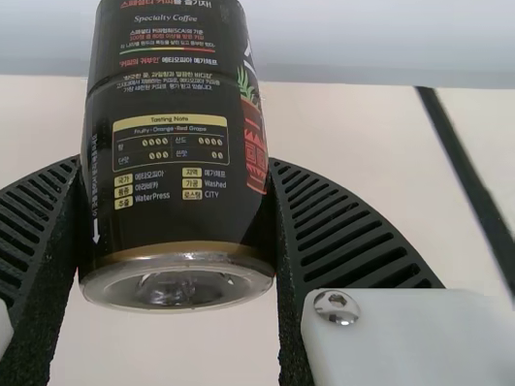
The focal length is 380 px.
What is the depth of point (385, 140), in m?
0.306
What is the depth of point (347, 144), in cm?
30.2
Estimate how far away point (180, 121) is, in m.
0.101
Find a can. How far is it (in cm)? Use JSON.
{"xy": [177, 232], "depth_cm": 9.1}
